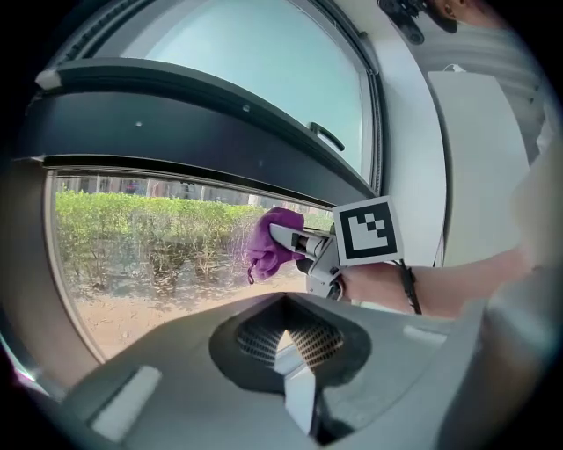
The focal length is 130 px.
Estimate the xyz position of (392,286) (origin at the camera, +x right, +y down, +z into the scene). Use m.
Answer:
(0.135, 0.075, 0.127)

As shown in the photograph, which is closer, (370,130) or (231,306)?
(231,306)

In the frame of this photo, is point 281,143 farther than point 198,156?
Yes

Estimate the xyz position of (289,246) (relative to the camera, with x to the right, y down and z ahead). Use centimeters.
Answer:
(1.1, 3.1, 19.2)

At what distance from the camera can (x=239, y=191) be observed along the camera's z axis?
0.23 meters

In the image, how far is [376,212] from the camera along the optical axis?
0.378 feet

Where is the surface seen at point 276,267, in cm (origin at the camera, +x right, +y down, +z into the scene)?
(-1.0, 7.5, 22.7)

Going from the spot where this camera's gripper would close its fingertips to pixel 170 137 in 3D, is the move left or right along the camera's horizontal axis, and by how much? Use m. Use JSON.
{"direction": "left", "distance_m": 0.115}

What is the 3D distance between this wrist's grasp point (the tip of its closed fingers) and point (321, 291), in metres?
0.08

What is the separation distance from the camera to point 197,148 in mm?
109

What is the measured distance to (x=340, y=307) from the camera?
0.07m

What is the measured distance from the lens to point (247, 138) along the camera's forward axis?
5.50 inches

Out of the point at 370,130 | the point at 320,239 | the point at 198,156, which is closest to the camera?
the point at 198,156

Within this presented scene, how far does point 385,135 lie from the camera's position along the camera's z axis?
46.7cm

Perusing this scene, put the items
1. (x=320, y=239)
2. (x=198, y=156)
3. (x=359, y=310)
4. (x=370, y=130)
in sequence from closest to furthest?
(x=359, y=310) < (x=198, y=156) < (x=320, y=239) < (x=370, y=130)

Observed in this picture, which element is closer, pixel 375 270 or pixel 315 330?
pixel 315 330

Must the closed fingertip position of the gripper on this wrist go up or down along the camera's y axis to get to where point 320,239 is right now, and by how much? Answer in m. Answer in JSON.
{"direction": "up", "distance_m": 0.035}

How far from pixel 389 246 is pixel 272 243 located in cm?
16.7

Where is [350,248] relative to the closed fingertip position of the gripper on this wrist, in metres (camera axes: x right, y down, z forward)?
(0.061, -0.030, 0.015)

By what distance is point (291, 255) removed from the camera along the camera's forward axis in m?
0.22

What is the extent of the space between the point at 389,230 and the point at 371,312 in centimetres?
8.2

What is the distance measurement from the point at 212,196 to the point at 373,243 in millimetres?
253

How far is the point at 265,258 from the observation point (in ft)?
0.75

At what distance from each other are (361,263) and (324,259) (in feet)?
0.14

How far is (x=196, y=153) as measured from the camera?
0.11 m

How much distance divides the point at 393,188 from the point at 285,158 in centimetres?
56.9

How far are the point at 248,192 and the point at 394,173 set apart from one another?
2.075ft
